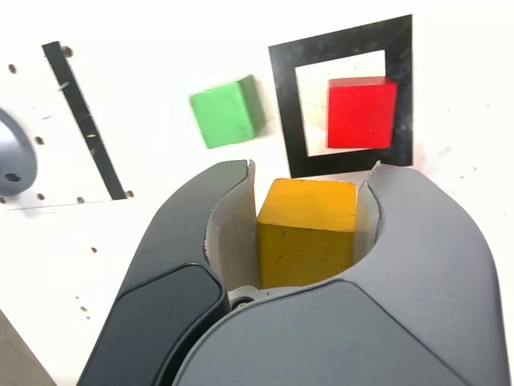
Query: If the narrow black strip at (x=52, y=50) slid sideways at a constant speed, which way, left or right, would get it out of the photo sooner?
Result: Left
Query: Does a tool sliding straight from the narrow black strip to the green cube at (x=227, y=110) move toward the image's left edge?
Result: No
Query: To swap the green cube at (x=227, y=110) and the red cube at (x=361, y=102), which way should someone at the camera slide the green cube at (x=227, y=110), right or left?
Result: Right
